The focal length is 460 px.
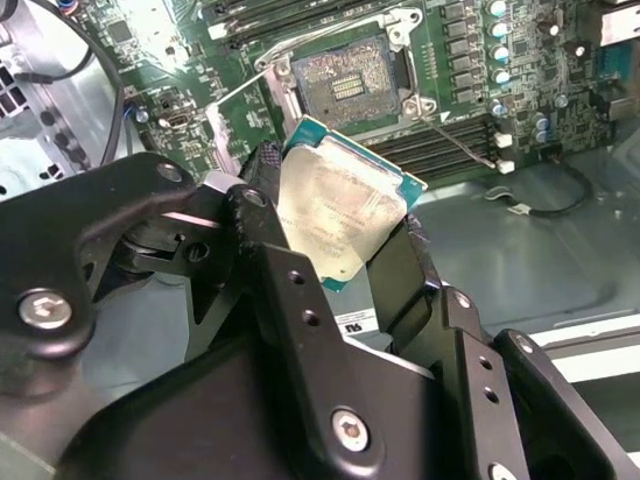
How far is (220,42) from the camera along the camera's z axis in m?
0.27

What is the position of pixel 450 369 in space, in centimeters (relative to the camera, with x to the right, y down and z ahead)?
(2.6, 2.6, 9.2)

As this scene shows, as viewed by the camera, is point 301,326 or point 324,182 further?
point 324,182

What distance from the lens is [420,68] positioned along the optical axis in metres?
0.28

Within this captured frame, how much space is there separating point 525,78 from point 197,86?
0.672 ft

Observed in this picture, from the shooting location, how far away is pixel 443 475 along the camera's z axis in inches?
2.87

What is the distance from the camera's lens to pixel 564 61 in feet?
0.93

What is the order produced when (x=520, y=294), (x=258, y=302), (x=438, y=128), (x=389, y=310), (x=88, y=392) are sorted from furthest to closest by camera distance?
1. (x=438, y=128)
2. (x=520, y=294)
3. (x=389, y=310)
4. (x=258, y=302)
5. (x=88, y=392)

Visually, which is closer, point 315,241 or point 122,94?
point 315,241

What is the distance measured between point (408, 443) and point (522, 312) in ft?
0.60

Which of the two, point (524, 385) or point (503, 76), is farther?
point (503, 76)

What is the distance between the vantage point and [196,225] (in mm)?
102

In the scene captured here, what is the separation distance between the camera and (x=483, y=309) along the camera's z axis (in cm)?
24.5

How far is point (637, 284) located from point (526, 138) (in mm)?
126

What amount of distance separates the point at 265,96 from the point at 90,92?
121mm

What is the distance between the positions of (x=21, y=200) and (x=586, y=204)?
11.59 inches

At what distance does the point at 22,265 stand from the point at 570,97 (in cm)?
32.2

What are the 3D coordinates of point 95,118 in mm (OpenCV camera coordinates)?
(-157, -85, 314)

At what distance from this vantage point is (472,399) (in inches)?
3.24

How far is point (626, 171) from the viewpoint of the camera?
25.8cm

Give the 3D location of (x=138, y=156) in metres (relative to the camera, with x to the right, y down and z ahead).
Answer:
(-0.040, -0.018, 0.100)

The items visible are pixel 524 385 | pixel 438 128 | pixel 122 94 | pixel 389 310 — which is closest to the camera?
pixel 524 385

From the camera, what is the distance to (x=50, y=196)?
7.7cm
